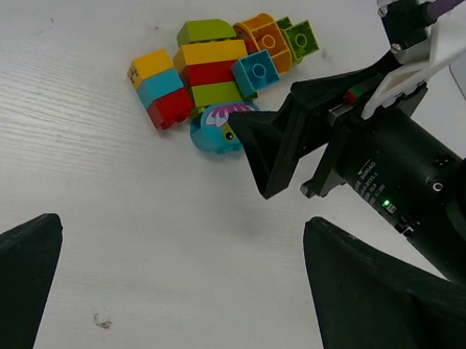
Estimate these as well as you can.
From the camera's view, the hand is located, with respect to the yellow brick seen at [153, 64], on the right.
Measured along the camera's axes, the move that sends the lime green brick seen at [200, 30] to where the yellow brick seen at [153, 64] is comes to 40 millimeters to the left, 35 millimeters down and 16 millimeters back.
